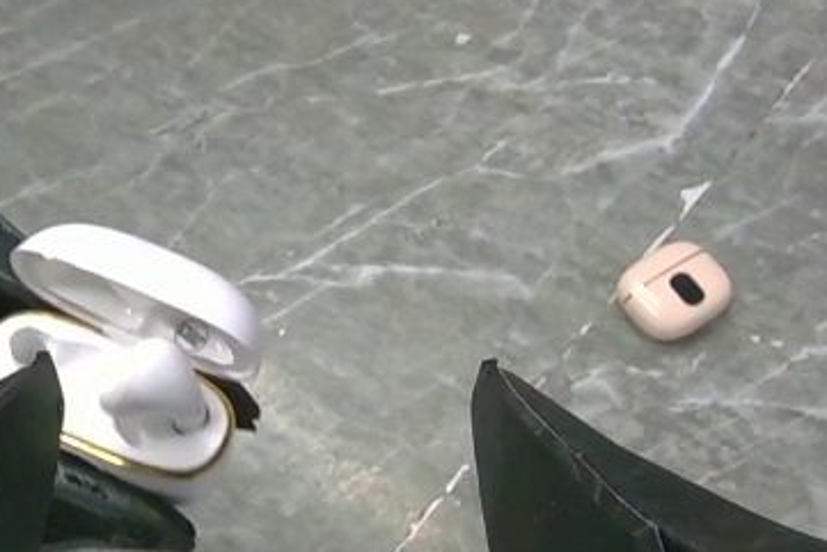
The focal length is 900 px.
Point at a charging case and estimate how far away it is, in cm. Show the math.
Location: (122, 292)
Edge pixels: (74, 451), (165, 249)
Span in the image = sqrt((165 - 74)^2 + (451 - 249)^2) = 222 px
True span ≈ 4.2 cm
Depth = focal length * true span / span in the image = 900 * 4.2 / 222 = 17.0 cm
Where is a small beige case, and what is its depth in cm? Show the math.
Location: (676, 287)
Edge pixels: (634, 321), (714, 261)
Span in the image = sqrt((714 - 634)^2 + (321 - 261)^2) = 100 px
True span ≈ 5.2 cm
Depth = focal length * true span / span in the image = 900 * 5.2 / 100 = 46.8 cm
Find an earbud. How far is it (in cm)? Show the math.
Location: (156, 401)
Edge pixels: (129, 350), (171, 434)
Span in the image = sqrt((171 - 129)^2 + (434 - 350)^2) = 94 px
True span ≈ 1.8 cm
Depth = focal length * true span / span in the image = 900 * 1.8 / 94 = 17.2 cm
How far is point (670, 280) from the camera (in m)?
0.460
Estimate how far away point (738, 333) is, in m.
0.466
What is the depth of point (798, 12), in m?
0.558
